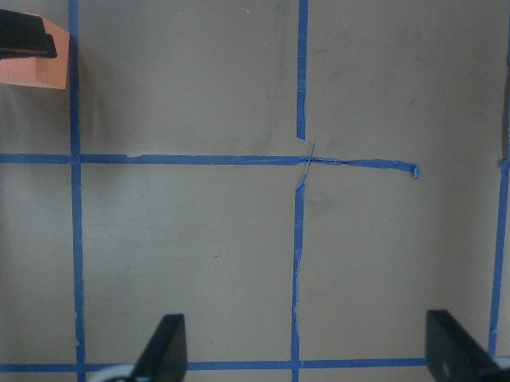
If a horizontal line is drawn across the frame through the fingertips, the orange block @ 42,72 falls above it.
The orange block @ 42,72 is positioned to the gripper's left.
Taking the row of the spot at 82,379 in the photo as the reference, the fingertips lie above it.
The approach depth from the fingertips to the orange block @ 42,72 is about 22.6 centimetres.
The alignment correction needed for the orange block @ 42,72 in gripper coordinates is 23.3 centimetres left and 13.7 centimetres up.
